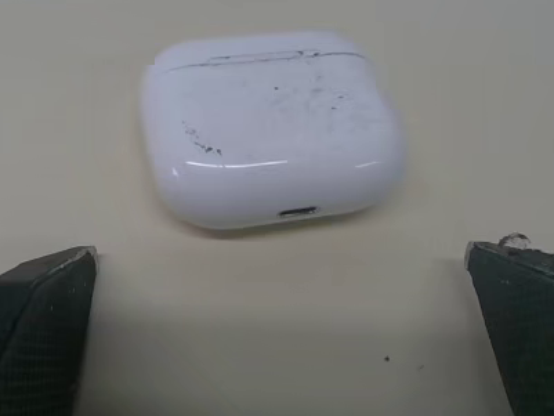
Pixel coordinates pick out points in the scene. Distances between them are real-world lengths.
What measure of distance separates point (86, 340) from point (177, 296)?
1.8 cm

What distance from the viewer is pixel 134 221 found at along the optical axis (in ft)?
0.350

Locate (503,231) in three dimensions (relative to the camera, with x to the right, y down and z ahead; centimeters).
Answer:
(4.6, 0.5, 11.2)

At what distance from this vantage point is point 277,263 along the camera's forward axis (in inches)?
4.17

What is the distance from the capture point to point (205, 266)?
0.340ft

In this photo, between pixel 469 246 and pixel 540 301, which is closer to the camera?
pixel 540 301

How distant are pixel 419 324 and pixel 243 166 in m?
0.044

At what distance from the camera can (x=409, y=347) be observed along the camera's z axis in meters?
0.100

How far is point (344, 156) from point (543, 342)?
1.71 inches

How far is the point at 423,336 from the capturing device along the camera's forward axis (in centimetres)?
10.1

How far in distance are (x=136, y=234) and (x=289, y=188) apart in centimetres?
3.2

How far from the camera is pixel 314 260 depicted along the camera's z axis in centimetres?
10.7

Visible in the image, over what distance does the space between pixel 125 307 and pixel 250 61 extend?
0.176 ft

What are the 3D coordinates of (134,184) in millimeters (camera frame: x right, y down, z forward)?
(-29, -5, 111)

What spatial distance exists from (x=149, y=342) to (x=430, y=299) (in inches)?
2.10

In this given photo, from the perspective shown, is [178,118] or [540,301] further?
[178,118]

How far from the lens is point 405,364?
98mm

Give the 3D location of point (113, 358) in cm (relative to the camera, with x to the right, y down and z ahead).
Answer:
(-2.8, 2.6, 9.3)

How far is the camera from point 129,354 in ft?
0.307

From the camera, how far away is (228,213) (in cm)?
9.7
